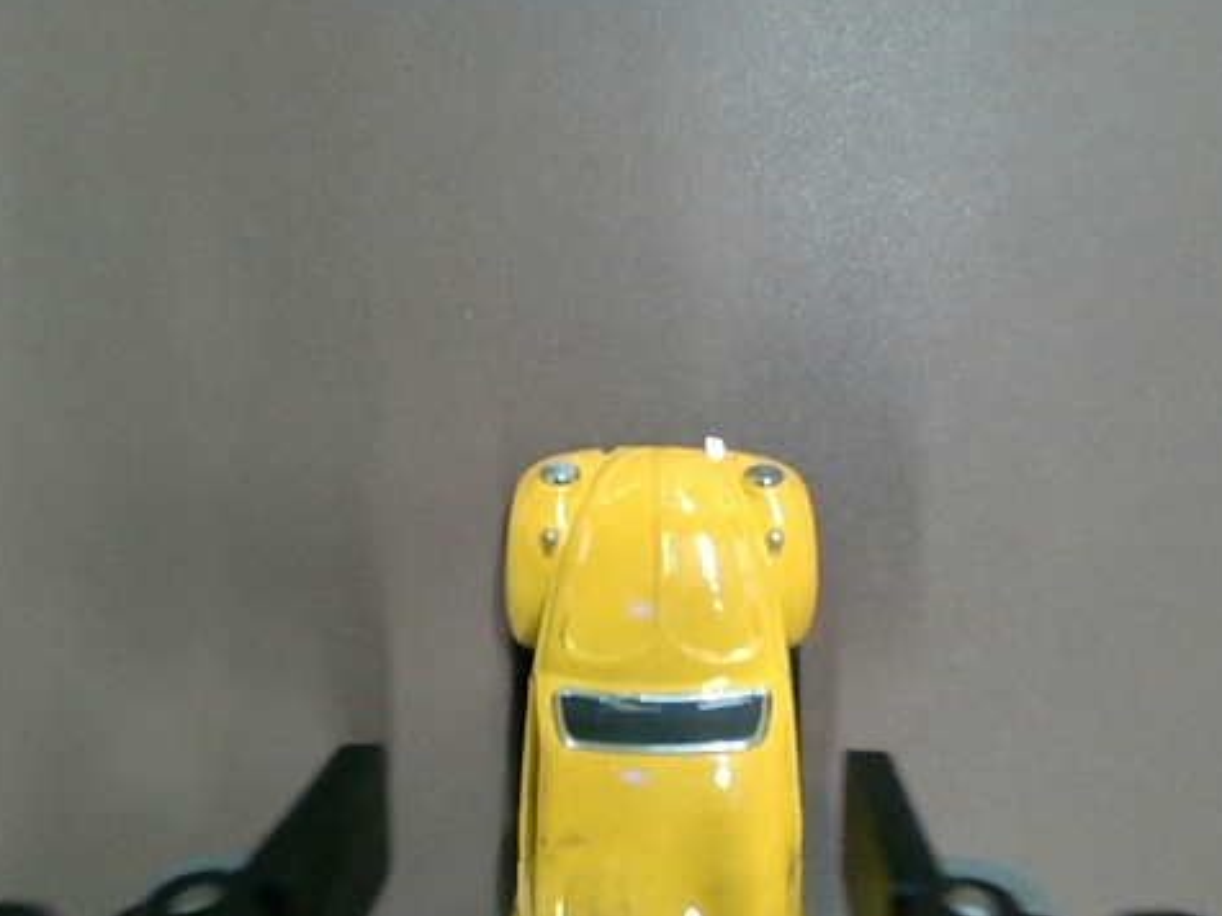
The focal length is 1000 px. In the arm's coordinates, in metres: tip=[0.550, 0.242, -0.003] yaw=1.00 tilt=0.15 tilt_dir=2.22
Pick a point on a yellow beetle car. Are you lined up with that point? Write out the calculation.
Yellow beetle car: pixel (659, 796)
Where the gripper would land: (622, 788)
Offset right in the image: about 0.005 m
Offset up in the image: about 0.011 m
Image right, in the arm's axes = (cos(yaw), sin(yaw)) = (cos(1.00), sin(1.00)) = (0.540, 0.841)
Image up, in the arm's axes = (-sin(yaw), cos(yaw)) = (-0.841, 0.540)
Move = offset right * image right + offset up * image up = 0.005 * (0.540, 0.841) + 0.011 * (-0.841, 0.540) = (-0.007, 0.010) m
Goal = tip + move = (0.550, 0.242) + (-0.007, 0.010) = (0.543, 0.252) m
Length of the move = sqrt((-0.007)^2 + 0.010^2) = 0.012 m
Lined up (within 0.02 m)? 0.012 < 0.02, so yes
